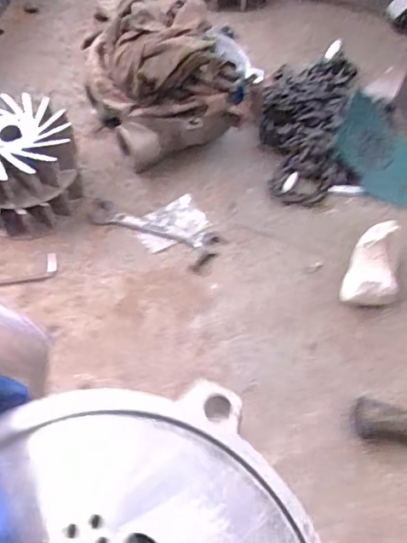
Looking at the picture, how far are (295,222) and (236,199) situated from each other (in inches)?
3.24

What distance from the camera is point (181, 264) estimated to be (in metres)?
0.634

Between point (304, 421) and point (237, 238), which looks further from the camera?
point (237, 238)

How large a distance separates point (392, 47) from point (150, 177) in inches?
17.81

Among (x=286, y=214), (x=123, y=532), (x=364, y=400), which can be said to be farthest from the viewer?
(x=286, y=214)

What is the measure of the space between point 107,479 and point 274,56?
2.540 feet

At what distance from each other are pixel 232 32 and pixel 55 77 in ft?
0.925

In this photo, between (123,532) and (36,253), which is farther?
(36,253)

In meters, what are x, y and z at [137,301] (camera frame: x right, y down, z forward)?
(-0.076, 0.034, 0.609)

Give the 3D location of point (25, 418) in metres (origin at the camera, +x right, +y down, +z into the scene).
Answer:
(-0.081, 0.067, 0.241)

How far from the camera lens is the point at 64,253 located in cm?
63.9

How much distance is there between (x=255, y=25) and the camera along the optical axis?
2.795 feet

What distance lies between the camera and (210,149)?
730mm

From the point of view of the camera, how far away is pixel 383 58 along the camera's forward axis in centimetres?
82.9

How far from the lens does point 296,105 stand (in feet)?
2.412

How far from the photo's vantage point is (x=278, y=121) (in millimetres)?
734

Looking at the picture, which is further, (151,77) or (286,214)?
(286,214)

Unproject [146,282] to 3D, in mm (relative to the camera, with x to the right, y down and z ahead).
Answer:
(-68, 13, 623)

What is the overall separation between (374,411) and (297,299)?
0.488 ft

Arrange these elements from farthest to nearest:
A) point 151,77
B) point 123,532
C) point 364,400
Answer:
point 151,77
point 364,400
point 123,532

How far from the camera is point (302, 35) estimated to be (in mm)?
851

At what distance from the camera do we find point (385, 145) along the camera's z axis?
0.716 m

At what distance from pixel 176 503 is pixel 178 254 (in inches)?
16.97
